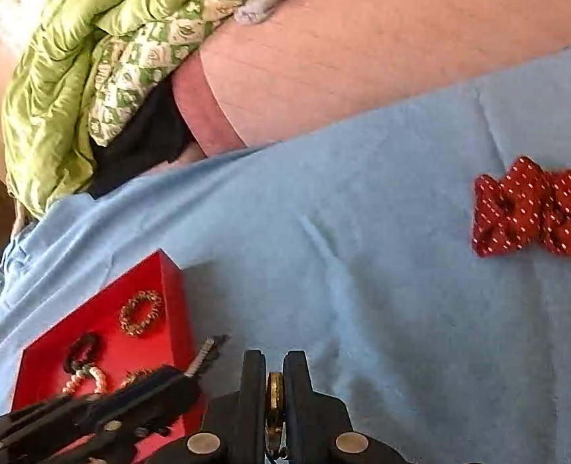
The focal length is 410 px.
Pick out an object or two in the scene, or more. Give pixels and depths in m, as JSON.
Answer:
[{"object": "gold pendant", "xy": [275, 406], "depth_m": 0.101}]

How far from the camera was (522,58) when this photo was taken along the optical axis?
0.414 m

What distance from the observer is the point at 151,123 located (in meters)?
0.671

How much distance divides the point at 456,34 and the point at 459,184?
0.807 ft

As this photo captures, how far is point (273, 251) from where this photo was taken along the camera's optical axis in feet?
1.246

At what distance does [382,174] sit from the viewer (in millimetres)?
377

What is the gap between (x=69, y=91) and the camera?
65.5 cm

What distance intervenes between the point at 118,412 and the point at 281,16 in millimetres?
503

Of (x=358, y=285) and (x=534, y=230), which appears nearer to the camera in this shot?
(x=534, y=230)

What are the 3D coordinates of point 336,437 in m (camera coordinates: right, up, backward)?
(0.011, -0.044, -0.080)

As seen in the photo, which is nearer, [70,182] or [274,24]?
[274,24]

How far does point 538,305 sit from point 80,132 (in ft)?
2.568

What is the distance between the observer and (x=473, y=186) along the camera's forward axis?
0.997 ft

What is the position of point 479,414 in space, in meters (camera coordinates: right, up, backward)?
(0.105, -0.096, -0.184)

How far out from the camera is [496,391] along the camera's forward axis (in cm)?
18.8

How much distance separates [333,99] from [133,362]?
40.4cm

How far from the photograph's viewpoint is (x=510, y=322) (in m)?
0.212

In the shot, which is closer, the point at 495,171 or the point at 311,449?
the point at 311,449
